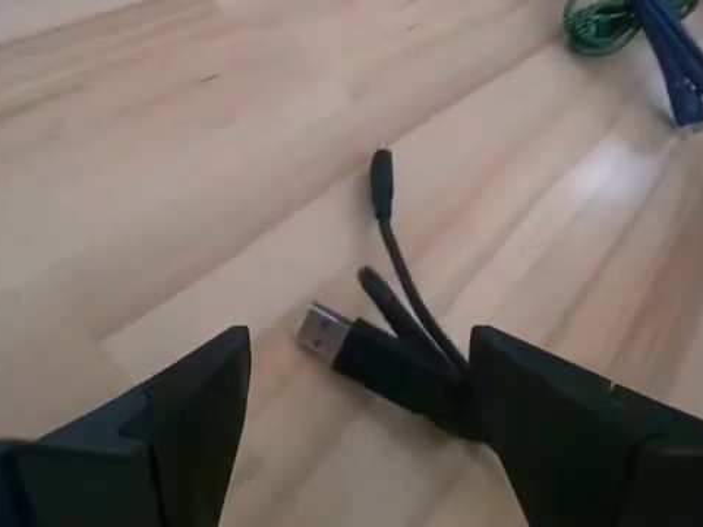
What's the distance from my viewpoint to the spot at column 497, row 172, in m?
0.205 m
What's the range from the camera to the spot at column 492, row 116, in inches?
8.7 in
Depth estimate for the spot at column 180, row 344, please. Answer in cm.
11.9 cm
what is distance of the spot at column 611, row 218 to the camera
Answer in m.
0.228 m
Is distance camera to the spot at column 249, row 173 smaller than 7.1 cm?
no
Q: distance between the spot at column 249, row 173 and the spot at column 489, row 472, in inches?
4.6 in
